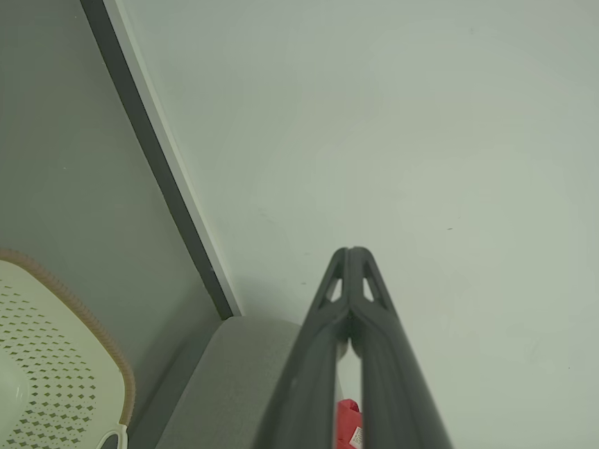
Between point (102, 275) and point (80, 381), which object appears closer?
point (80, 381)

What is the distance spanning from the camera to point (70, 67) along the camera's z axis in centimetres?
57.3

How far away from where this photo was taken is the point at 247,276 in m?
0.836

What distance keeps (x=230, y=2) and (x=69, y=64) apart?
26.6 centimetres

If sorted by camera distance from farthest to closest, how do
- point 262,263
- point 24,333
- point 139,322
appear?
point 262,263, point 139,322, point 24,333

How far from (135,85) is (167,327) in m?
0.479

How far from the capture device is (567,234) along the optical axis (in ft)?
2.027

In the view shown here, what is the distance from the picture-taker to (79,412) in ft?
1.543

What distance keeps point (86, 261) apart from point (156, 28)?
15.52 inches

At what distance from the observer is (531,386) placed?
31.80 inches

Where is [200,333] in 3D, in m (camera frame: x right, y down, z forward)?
(-0.237, 0.267, 0.840)

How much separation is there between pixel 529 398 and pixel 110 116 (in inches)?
47.23

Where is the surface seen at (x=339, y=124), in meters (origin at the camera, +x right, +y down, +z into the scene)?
(0.073, -0.176, 0.603)

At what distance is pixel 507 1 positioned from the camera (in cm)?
46.1

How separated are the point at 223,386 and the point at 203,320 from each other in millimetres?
248

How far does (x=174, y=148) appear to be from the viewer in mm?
693

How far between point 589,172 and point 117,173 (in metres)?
0.868

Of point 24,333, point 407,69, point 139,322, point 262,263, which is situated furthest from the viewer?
point 262,263

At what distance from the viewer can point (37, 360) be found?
0.472 meters

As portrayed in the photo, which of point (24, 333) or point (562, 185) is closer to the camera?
point (24, 333)

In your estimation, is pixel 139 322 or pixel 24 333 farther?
pixel 139 322

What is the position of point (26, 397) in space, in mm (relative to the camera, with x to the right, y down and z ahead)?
(-373, 237, 481)

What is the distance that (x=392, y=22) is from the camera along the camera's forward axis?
508 millimetres
